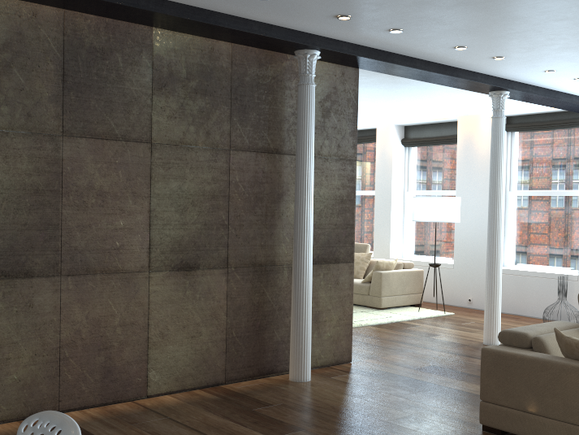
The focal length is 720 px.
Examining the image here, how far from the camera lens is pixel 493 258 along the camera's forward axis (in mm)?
8220

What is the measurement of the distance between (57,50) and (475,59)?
395 centimetres

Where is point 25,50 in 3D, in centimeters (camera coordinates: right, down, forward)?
(-182, -115, 497)

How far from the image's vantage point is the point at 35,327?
506cm

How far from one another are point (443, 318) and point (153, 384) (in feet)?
18.3

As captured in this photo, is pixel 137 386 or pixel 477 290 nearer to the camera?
pixel 137 386

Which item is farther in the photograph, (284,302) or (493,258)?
(493,258)

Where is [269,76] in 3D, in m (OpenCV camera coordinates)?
(-0.18, -1.25, 6.36)

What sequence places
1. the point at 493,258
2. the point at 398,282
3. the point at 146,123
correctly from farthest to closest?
the point at 398,282
the point at 493,258
the point at 146,123

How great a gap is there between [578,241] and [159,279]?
6920 millimetres

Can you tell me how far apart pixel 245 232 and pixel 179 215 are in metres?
0.69

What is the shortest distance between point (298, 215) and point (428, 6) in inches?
81.6

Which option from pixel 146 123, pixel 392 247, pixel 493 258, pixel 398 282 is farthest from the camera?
pixel 392 247

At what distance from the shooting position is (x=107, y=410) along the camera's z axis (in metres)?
5.31

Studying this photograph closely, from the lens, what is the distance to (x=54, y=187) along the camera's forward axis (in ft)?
16.8

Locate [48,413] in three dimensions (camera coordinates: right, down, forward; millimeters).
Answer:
(-809, 656, 2403)

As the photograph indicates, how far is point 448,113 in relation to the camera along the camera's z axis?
35.9 feet

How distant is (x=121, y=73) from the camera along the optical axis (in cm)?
544

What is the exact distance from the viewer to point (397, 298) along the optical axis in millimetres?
10996

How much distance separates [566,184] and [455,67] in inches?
158

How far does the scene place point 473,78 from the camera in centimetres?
759

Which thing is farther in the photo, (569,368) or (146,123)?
(146,123)

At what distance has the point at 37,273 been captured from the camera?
5063mm
